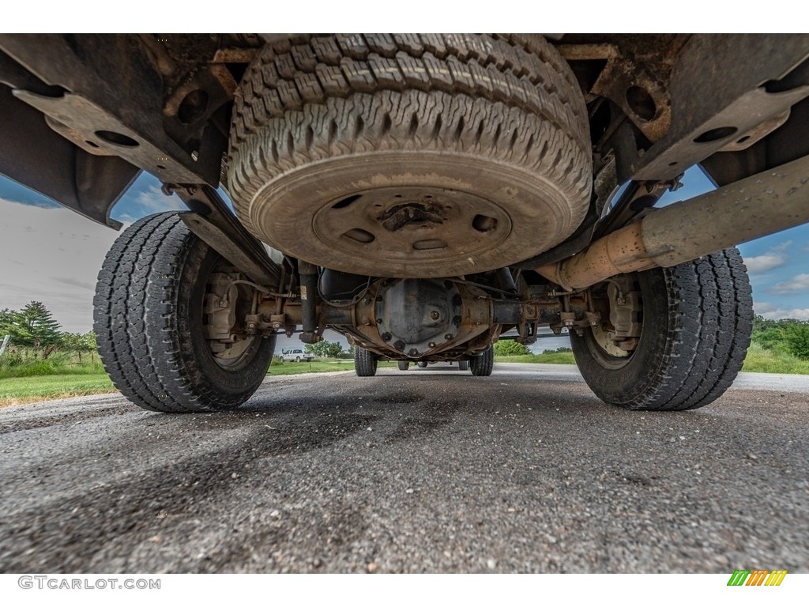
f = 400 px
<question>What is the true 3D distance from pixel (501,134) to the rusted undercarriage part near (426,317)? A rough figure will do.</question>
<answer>85 cm</answer>
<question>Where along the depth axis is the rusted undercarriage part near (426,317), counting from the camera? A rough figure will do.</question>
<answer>150 cm</answer>
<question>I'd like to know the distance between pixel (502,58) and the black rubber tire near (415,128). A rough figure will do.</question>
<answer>20 cm</answer>
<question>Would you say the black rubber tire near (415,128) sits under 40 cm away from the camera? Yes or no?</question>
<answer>no</answer>
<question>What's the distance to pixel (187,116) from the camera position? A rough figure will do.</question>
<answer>84 cm</answer>
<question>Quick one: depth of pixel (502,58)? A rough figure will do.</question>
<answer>72 cm</answer>
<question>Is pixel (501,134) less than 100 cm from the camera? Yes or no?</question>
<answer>yes</answer>
